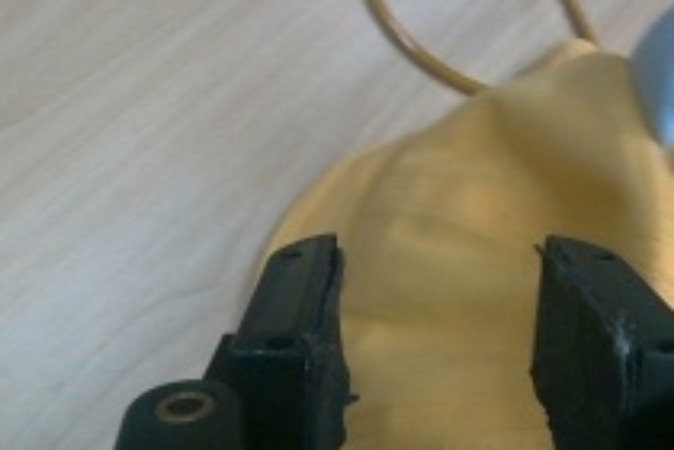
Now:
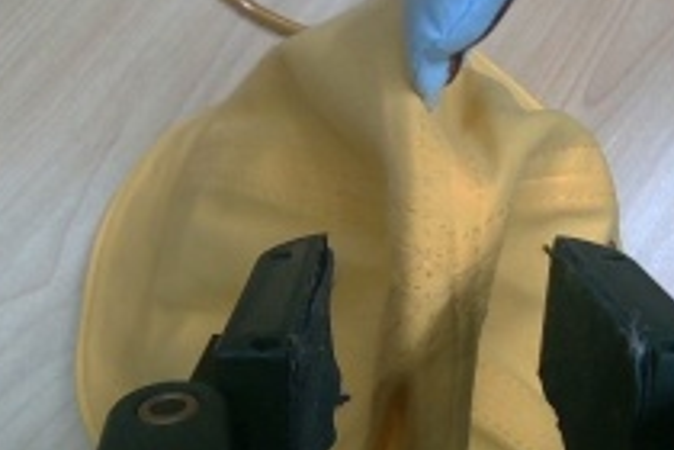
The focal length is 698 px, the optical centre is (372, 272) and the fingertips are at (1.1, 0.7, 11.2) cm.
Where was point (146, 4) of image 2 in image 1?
[330, 47]
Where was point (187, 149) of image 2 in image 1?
[370, 177]
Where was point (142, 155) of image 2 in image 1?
[315, 180]
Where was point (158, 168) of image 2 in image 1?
[335, 192]
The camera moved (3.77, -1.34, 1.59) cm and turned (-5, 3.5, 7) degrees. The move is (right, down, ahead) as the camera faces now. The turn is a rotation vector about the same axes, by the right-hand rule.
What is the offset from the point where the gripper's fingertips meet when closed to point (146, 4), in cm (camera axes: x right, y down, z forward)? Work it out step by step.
Match in image 1: (330, 47)
Lens distortion: small
With the camera's turn undone = (330, 47) rotated by (5, -3.5, -7) degrees = (253, -14)
Disparity in x = 253 - 146 = 107 px
Pixels from centre = 253 - 372 = -119 px
Depth = (focal length * move right - pixels from centre * move ahead) / disparity = (698 * 3.77 - (-119) * 1.59) / 107 = (2631.46 - (-189.21)) / 107 = 2820.67 / 107 = 26.4 cm
Right of the camera = (x - centre x) * depth / focal length = (146 - 372) * 26.4 / 698 = -8.5 cm
Down from the camera = (y - centre y) * depth / focal length = (4 - 272) * 26.4 / 698 = -10.1 cm
Offset = (right, down, depth) - fingertips = (-8.5, -10.1, 26.4) - (1.1, 0.7, 11.2) = (-9.6, -10.8, 15.2) cm
If I closed now, would that point be between the fingertips? no
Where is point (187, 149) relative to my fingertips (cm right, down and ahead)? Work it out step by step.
Match in image 1: (370, 177)
Lens distortion: small
With the camera's turn undone = (370, 177) rotated by (5, -3.5, -7) degrees = (311, 117)
Disparity in x = 311 - 187 = 124 px
Pixels from centre = 311 - 372 = -61 px
Depth = (focal length * move right - pixels from centre * move ahead) / disparity = (698 * 3.77 - (-61) * 1.59) / 124 = (2631.46 - (-96.99)) / 124 = 2728.45 / 124 = 22.0 cm
Right of the camera = (x - centre x) * depth / focal length = (187 - 372) * 22.0 / 698 = -5.8 cm
Down from the camera = (y - centre y) * depth / focal length = (149 - 272) * 22.0 / 698 = -3.9 cm
Offset = (right, down, depth) - fingertips = (-5.8, -3.9, 22.0) - (1.1, 0.7, 11.2) = (-6.9, -4.6, 10.8) cm
If I closed now, would that point be between the fingertips? no
